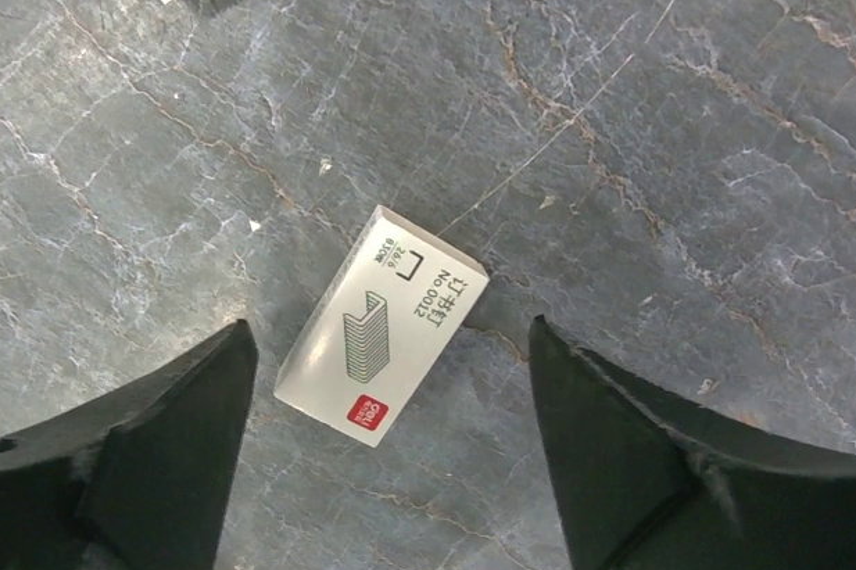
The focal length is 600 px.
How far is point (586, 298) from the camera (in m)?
0.162
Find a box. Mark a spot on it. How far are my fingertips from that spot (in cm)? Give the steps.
Where the fingertips would meet: pixel (390, 334), depth ≈ 15.0 cm
Box: pixel (405, 289), depth ≈ 14.4 cm
Ahead = object depth − fingertip depth = 14.4 − 15.0 = -0.6 cm
Right of the fingertips ≈ 0.4 cm
Down from the fingertips ≈ -1.1 cm
Total distance = √(ahead² + right² + down²) = √((-0.6)² + 0.4² + (-1.1)²) = 1.3 cm
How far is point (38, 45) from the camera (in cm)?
14.3
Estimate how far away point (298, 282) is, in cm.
16.0
